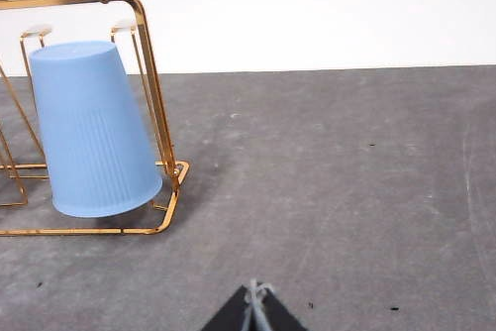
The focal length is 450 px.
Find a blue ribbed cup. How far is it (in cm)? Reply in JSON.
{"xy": [101, 159], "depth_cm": 30.5}
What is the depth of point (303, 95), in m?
0.629
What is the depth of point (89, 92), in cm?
28.7
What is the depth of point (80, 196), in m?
0.313
